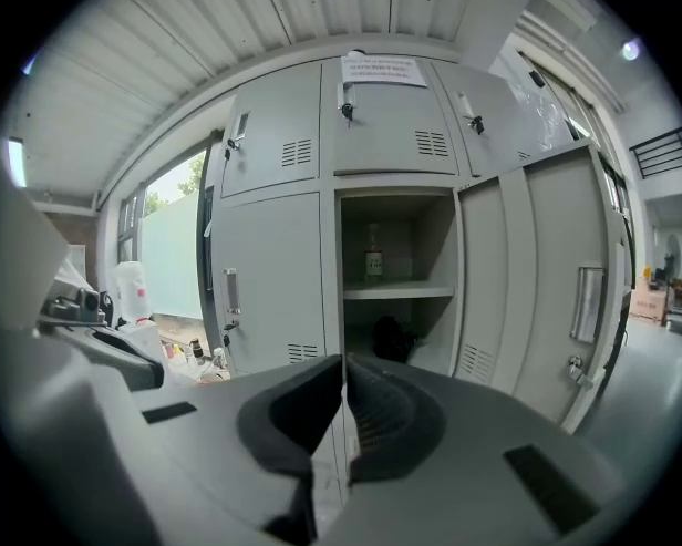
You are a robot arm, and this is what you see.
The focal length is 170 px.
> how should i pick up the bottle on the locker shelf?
grip it gently around the body and keep it upright as you lift it straight out, without bumping the sides of the locker.
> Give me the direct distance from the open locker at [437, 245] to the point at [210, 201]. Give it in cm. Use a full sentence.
The distance from the open locker at [437, 245] to the point at [210, 201] is 159.6 centimeters.
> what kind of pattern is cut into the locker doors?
they have small groups of short horizontal vent slots.
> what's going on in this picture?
a gripper is facing a bank of grey metal lockers, one of which is open with a bottle on its shelf, in a room with a window on the left.
